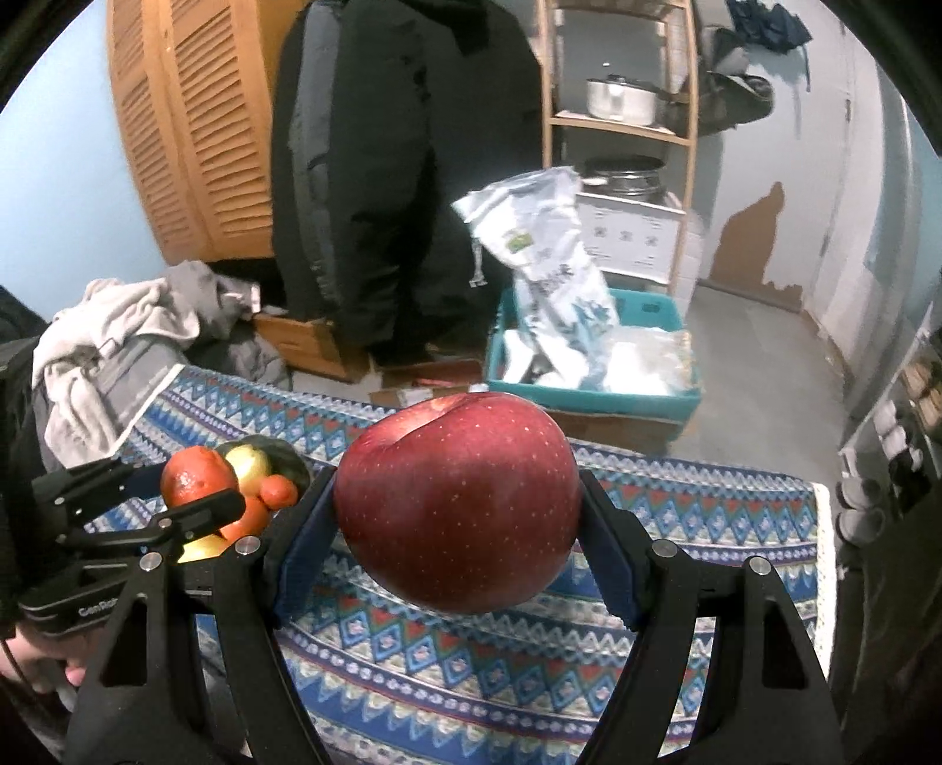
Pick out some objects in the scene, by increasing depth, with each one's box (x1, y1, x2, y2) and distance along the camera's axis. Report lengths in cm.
yellow fruit: [225, 444, 272, 496], 38.7 cm
dark bowl: [215, 435, 313, 496], 41.3 cm
black jacket: [329, 0, 541, 346], 44.3 cm
white rice cooker: [588, 75, 661, 127], 47.6 cm
white plastic bag: [602, 326, 696, 395], 51.9 cm
white plastic bag: [452, 167, 619, 388], 52.1 cm
white box: [576, 192, 685, 285], 61.4 cm
teal plastic bin: [485, 289, 701, 425], 65.4 cm

